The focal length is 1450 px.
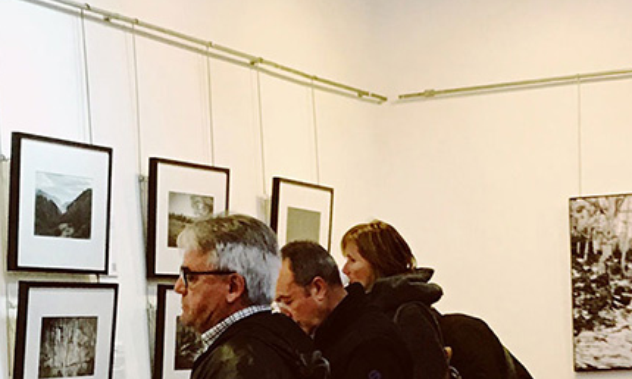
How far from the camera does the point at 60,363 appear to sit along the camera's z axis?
5.13 metres

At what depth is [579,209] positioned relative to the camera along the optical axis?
7826mm

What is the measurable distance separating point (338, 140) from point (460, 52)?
38.6 inches

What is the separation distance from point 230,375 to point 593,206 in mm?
4925

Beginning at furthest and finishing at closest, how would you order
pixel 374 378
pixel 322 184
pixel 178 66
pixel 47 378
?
1. pixel 322 184
2. pixel 178 66
3. pixel 47 378
4. pixel 374 378

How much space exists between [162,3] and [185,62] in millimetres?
280

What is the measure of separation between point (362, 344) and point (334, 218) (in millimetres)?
3594

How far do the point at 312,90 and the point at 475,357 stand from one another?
6.36 ft

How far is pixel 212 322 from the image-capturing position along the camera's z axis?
3.33m

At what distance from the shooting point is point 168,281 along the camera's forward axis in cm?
584

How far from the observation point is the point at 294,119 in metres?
7.16

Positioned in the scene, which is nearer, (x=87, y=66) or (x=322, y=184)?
(x=87, y=66)

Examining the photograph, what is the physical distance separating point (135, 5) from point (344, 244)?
5.05 feet

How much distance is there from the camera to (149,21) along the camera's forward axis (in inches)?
235

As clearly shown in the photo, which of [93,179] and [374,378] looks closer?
[374,378]

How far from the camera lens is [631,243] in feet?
25.3

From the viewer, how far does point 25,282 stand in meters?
4.96

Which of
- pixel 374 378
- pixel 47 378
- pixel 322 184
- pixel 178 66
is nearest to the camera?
pixel 374 378

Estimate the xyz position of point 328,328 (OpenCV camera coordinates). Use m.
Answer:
(0.04, 0.40, 4.14)

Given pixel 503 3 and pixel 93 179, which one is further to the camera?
pixel 503 3

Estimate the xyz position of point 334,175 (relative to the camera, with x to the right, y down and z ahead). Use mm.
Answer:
(95, -72, 7604)

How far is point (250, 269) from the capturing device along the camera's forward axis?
334 centimetres

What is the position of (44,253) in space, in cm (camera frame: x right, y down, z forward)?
(-95, 22, 506)
